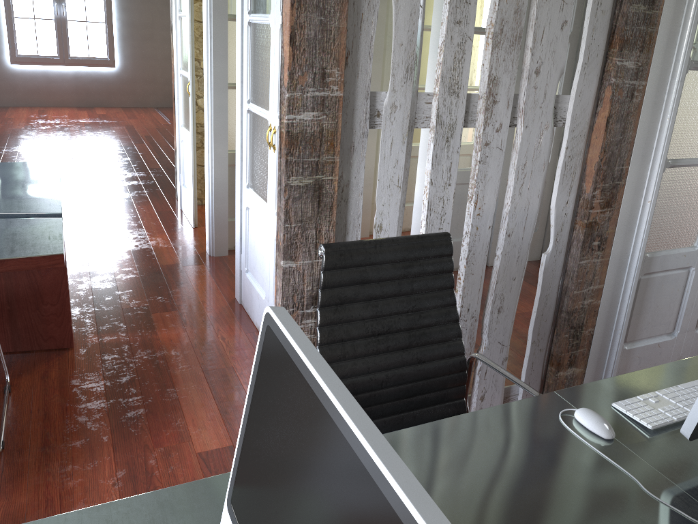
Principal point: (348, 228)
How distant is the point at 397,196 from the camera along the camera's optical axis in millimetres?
2060

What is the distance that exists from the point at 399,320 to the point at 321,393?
1109mm

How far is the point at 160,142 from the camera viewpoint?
790 cm

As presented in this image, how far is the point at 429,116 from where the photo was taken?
204 centimetres

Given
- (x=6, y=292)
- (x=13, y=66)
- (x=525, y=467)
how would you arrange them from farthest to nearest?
(x=13, y=66)
(x=6, y=292)
(x=525, y=467)

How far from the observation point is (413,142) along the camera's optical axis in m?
7.07

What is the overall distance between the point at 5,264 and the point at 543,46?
2.17m

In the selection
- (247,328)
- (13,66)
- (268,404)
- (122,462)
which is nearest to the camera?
(268,404)

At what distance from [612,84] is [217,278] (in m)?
2.61

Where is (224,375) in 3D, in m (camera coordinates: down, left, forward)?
(0.69, 0.58, 2.84)

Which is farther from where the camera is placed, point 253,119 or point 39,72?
point 39,72

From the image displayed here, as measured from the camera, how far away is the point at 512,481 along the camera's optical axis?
122 cm

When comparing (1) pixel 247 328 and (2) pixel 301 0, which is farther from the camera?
(1) pixel 247 328

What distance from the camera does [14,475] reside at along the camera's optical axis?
2.15 m

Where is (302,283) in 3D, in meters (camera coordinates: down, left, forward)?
(0.18, 0.15, 1.96)

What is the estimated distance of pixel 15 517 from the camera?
1.97 m

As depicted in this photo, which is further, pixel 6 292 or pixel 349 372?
pixel 6 292

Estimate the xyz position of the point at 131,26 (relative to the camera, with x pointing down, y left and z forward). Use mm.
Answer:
(-3460, 3723, 10350)

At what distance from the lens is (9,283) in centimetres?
280

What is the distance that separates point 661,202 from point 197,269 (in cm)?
277

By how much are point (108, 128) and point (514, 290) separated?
300 inches

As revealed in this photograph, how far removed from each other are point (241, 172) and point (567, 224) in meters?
1.73

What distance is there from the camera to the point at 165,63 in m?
10.8
